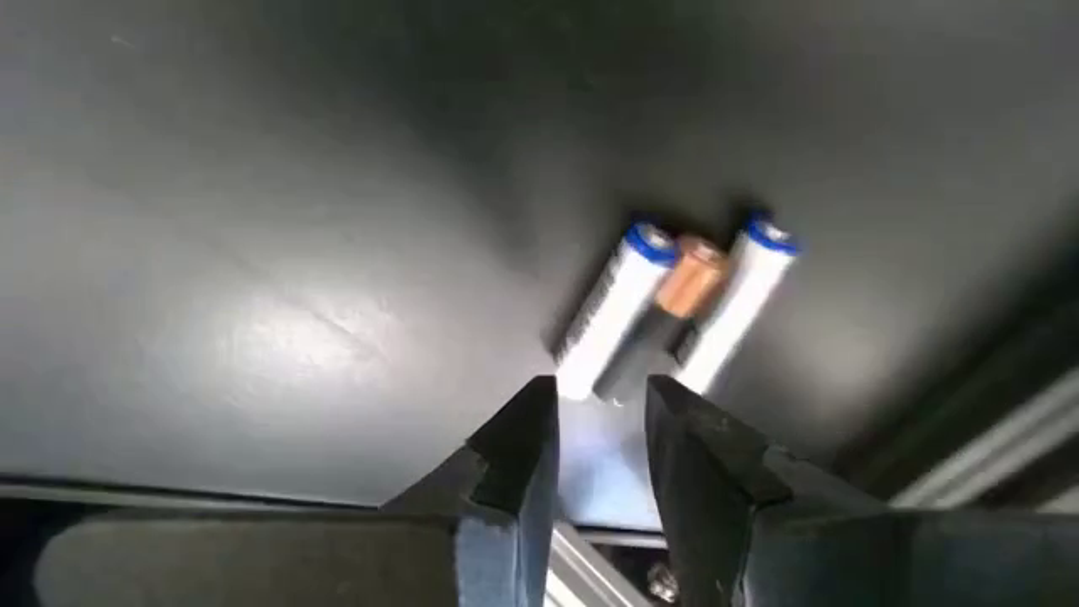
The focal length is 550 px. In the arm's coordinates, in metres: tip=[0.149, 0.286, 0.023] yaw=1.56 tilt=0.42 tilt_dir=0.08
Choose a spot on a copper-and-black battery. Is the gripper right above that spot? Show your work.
Copper-and-black battery: pixel (695, 279)
Going straight down, the gripper lands at: (592, 371)
Gap right in the picture ≈ 0.018 m
Gap up in the picture ≈ 0.023 m
Picture right, in the arm's axes = (cos(yaw), sin(yaw)) = (cos(1.56), sin(1.56)) = (0.011, 1.000)
Picture up, in the arm's axes = (-sin(yaw), cos(yaw)) = (-1.000, 0.011)
Move = gap right × picture right + gap up × picture up = 0.018 × (0.011, 1.000) + 0.023 × (-1.000, 0.011) = (-0.023, 0.018) m
New position = tip + move = (0.149, 0.286) + (-0.023, 0.018) = (0.126, 0.304) m
Distance to move = √((-0.023)² + 0.018²) = 0.029 m
Lined up (within 0.02 m)? 0.029 ≥ 0.02, so no
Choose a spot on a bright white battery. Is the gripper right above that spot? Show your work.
Bright white battery: pixel (646, 255)
Going straight down, the gripper lands at: (592, 371)
Gap right in the picture ≈ 0.008 m
Gap up in the picture ≈ 0.029 m
Picture right, in the arm's axes = (cos(yaw), sin(yaw)) = (cos(1.56), sin(1.56)) = (0.011, 1.000)
Picture up, in the arm's axes = (-sin(yaw), cos(yaw)) = (-1.000, 0.011)
Move = gap right × picture right + gap up × picture up = 0.008 × (0.011, 1.000) + 0.029 × (-1.000, 0.011) = (-0.029, 0.008) m
New position = tip + move = (0.149, 0.286) + (-0.029, 0.008) = (0.120, 0.294) m
Distance to move = √((-0.029)² + 0.008²) = 0.030 m
Lined up (within 0.02 m)? 0.030 ≥ 0.02, so no
